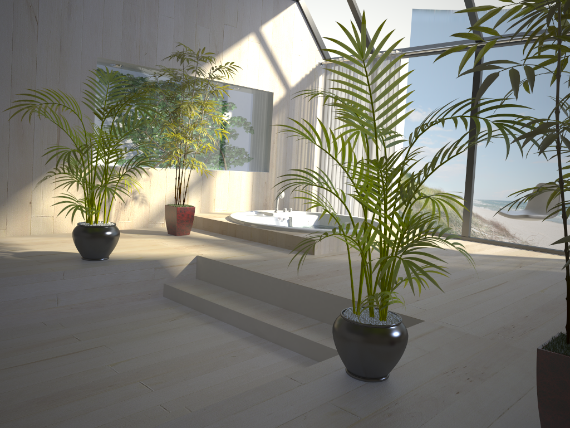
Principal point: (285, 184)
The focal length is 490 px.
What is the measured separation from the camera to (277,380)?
1626 millimetres

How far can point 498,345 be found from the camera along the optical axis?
2086 millimetres

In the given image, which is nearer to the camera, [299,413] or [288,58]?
[299,413]

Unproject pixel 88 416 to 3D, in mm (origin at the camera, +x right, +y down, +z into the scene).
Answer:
(-730, 860, 1833)

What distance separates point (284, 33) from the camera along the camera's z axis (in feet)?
19.8

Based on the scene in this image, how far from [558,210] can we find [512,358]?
0.88m

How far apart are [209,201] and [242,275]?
2.22 meters

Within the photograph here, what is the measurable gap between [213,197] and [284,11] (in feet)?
8.03

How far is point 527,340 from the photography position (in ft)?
7.10

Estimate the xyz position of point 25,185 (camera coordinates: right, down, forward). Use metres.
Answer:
(-2.12, 0.01, 4.03)

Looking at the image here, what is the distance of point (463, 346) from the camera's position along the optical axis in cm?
204

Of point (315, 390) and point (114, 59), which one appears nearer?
point (315, 390)

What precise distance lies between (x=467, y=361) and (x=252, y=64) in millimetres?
4472

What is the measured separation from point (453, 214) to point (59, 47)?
12944 mm

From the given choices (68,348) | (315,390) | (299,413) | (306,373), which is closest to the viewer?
(299,413)

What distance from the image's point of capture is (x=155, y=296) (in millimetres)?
3396

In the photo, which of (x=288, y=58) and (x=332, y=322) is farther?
(x=288, y=58)

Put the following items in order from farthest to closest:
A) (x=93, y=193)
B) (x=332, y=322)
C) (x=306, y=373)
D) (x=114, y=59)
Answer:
(x=114, y=59)
(x=93, y=193)
(x=332, y=322)
(x=306, y=373)

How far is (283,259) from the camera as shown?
12.0 ft

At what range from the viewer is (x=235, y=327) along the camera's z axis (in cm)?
289

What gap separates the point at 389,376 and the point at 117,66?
12.7 ft

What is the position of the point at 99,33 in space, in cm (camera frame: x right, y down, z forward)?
(-165, -134, 438)

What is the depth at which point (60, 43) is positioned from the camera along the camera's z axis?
4.15 m
